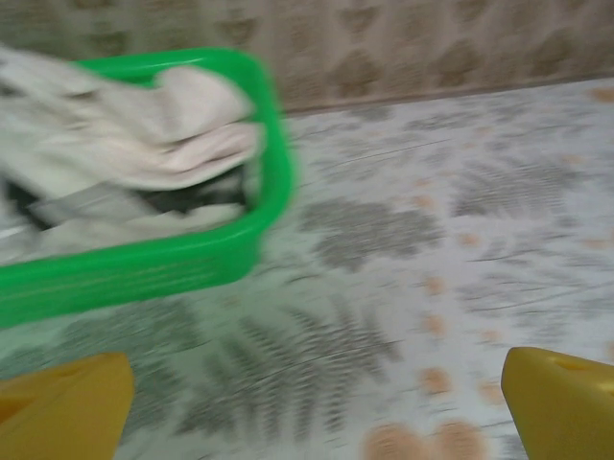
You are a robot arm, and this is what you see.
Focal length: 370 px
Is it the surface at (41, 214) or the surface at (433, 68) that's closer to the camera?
surface at (41, 214)

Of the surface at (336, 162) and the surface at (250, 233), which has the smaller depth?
surface at (250, 233)

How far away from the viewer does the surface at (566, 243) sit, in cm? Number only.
32.8

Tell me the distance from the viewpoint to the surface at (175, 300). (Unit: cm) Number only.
30.0

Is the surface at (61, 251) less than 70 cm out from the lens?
Yes

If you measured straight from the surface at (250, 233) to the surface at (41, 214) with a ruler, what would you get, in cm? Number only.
18.5

